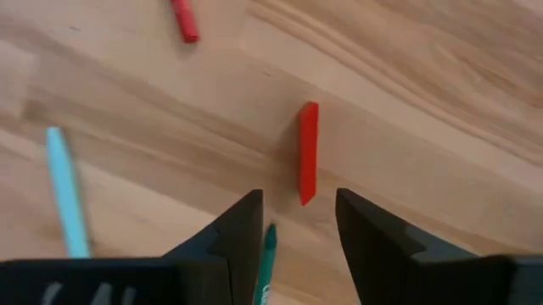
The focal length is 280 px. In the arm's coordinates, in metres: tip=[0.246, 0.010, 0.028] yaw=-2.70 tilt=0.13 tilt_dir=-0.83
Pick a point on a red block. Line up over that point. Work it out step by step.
Red block: pixel (309, 152)
Where the gripper would land: (299, 171)
Error right in the image ≈ 0.005 m
Error up in the image ≈ 0.010 m
Image right, in the arm's axes = (cos(yaw), sin(yaw)) = (cos(-2.70), sin(-2.70)) = (-0.904, -0.427)
Image up, in the arm's axes = (-sin(yaw), cos(yaw)) = (0.427, -0.904)
Move = error right × image right + error up × image up = 0.005 × (-0.904, -0.427) + 0.010 × (0.427, -0.904) = (0.000, -0.011) m
New position = tip + move = (0.246, 0.010) + (0.000, -0.011) = (0.246, -0.001) m
Length of the move = √(0.000² + (-0.011)²) = 0.011 m
Lined up before the move (within 0.02 m)? 0.011 < 0.02, so yes
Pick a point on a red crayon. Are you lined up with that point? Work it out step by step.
Red crayon: pixel (184, 20)
Where the gripper would land: (299, 171)
Error right in the image ≈ -0.056 m
Error up in the image ≈ 0.074 m
Image right, in the arm's axes = (cos(yaw), sin(yaw)) = (cos(-2.70), sin(-2.70)) = (-0.904, -0.427)
Image up, in the arm's axes = (-sin(yaw), cos(yaw)) = (0.427, -0.904)
Move = error right × image right + error up × image up = -0.056 × (-0.904, -0.427) + 0.074 × (0.427, -0.904) = (0.082, -0.043) m
New position = tip + move = (0.246, 0.010) + (0.082, -0.043) = (0.328, -0.033) m
Length of the move = √(0.082² + (-0.043)²) = 0.093 m
Lined up (within 0.02 m)? 0.093 ≥ 0.02, so no
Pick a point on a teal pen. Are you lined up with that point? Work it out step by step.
Teal pen: pixel (267, 254)
Where the gripper would land: (299, 171)
Error right in the image ≈ -0.017 m
Error up in the image ≈ -0.050 m
Image right, in the arm's axes = (cos(yaw), sin(yaw)) = (cos(-2.70), sin(-2.70)) = (-0.904, -0.427)
Image up, in the arm's axes = (-sin(yaw), cos(yaw)) = (0.427, -0.904)
Move = error right × image right + error up × image up = -0.017 × (-0.904, -0.427) + (-0.050) × (0.427, -0.904) = (-0.006, 0.052) m
New position = tip + move = (0.246, 0.010) + (-0.006, 0.052) = (0.240, 0.062) m
Length of the move = √((-0.006)² + 0.052²) = 0.052 m
Lined up (within 0.02 m)? 0.052 ≥ 0.02, so no
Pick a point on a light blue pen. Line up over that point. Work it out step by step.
Light blue pen: pixel (65, 195)
Where the gripper would land: (299, 171)
Error right in the image ≈ -0.125 m
Error up in the image ≈ -0.013 m
Image right, in the arm's axes = (cos(yaw), sin(yaw)) = (cos(-2.70), sin(-2.70)) = (-0.904, -0.427)
Image up, in the arm's axes = (-sin(yaw), cos(yaw)) = (0.427, -0.904)
Move = error right × image right + error up × image up = -0.125 × (-0.904, -0.427) + (-0.013) × (0.427, -0.904) = (0.107, 0.065) m
New position = tip + move = (0.246, 0.010) + (0.107, 0.065) = (0.353, 0.075) m
Length of the move = √(0.107² + 0.065²) = 0.125 m
Lined up before the move (within 0.02 m)? 0.125 ≥ 0.02, so no
